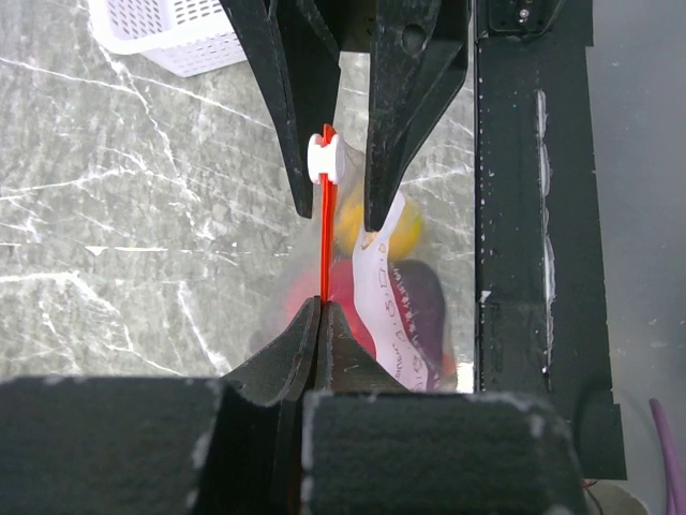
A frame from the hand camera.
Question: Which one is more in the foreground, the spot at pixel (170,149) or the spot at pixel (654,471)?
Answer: spot at pixel (654,471)

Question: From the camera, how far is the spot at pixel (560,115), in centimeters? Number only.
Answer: 44

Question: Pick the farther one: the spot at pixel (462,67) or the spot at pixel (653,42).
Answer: spot at pixel (653,42)

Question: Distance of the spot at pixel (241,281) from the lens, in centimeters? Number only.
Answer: 45

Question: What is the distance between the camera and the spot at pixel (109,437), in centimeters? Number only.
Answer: 3

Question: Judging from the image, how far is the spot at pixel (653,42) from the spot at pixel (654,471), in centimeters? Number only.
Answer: 44

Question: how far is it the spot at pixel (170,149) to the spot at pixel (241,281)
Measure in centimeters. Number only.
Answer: 18

